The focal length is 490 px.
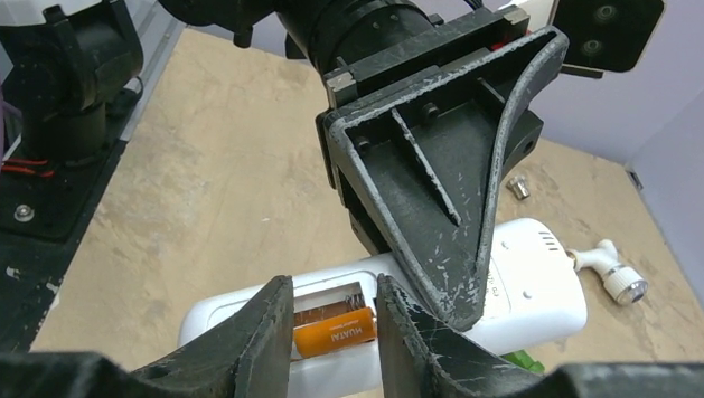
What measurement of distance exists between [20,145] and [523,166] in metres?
0.595

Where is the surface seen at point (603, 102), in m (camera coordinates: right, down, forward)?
(0.385, -0.148, 0.749)

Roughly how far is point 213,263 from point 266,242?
0.055 m

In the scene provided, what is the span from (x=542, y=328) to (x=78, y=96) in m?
0.335

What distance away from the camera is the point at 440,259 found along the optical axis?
0.160m

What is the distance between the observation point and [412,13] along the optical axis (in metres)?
0.221

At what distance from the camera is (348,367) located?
159 mm

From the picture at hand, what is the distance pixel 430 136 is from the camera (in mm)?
186

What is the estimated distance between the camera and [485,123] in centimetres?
18.7

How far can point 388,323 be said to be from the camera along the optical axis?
10.6 cm

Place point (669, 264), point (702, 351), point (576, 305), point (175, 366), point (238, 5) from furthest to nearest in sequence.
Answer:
point (669, 264) > point (702, 351) > point (238, 5) > point (576, 305) > point (175, 366)

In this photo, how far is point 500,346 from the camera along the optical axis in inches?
6.38

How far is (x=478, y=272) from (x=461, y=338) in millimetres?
66

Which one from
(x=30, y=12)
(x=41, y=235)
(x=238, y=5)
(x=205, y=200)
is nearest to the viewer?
(x=238, y=5)

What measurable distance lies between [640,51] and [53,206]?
1.359 ft

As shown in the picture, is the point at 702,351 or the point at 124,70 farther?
the point at 702,351

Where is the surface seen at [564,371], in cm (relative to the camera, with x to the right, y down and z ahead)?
(1.5, 1.2, 3.4)

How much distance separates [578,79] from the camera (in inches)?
28.43

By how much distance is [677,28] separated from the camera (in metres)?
0.663

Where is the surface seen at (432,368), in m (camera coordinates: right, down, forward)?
(0.012, 0.026, 0.075)

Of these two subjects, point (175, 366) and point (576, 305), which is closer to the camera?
point (175, 366)

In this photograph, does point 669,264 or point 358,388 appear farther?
point 669,264

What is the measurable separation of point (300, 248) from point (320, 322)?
29.5cm
